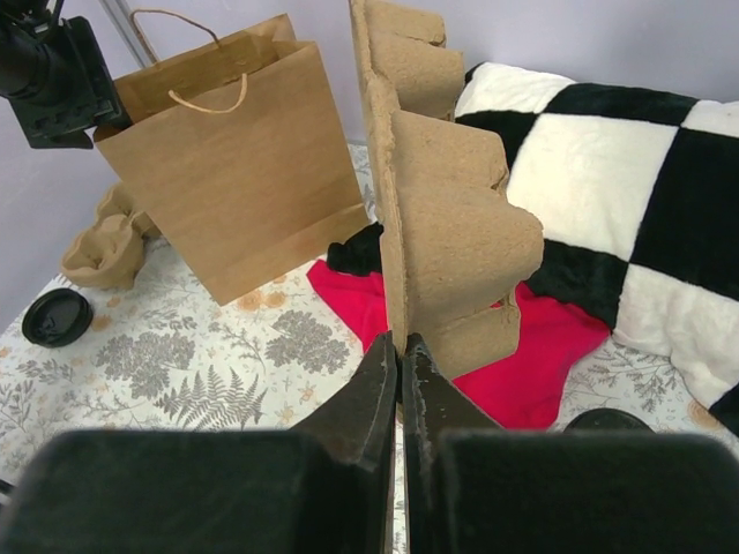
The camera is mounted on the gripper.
Of the spot at pixel <180, 263> and the spot at pixel <552, 316>, the more remote from the camera is the spot at pixel <180, 263>.
The spot at pixel <213, 266> and the spot at pixel <522, 110> are 45.6 cm apart.
The straight-line distance between the spot at pixel <180, 263> and the spot at pixel <708, 70> is 81.4 cm.
The camera sees the spot at pixel <522, 110> at a depth of 59.7 cm.
The photo places the spot at pixel <213, 266> at a depth of 70.5 cm.
The spot at pixel <708, 70> has a depth from the camera of 61.2 cm.
The spot at pixel <15, 227> appears at a camera distance of 85.3 cm.
The photo places the spot at pixel <679, 102> at a depth of 53.6 cm.
